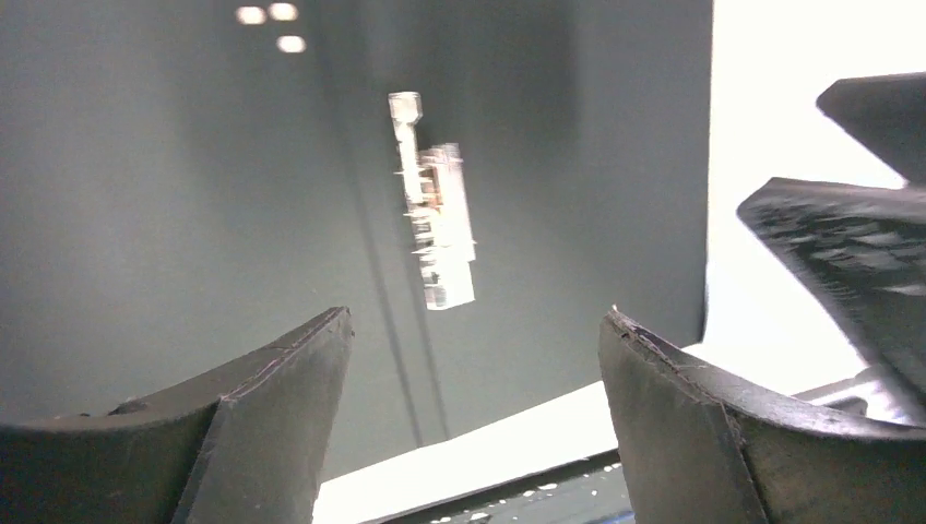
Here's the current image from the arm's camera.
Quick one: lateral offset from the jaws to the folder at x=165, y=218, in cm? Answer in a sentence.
With respect to the gripper tips, the lateral displacement of the folder at x=165, y=218 is 15.8 centimetres left.
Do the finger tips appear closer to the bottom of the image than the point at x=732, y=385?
No.
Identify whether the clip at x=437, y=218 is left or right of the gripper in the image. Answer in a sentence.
For alignment with the clip at x=437, y=218, the direction of travel is left.
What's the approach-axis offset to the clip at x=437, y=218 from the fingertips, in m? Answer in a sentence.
Along the gripper's pointing direction, the clip at x=437, y=218 lies ahead of the fingertips by 0.126 metres.
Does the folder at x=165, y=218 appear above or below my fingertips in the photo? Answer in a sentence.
The folder at x=165, y=218 appears above the fingertips in the photo.
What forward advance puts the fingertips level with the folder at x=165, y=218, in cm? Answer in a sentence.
Only counting the approach direction, the folder at x=165, y=218 is forward of the fingertip plane by 9.1 centimetres.
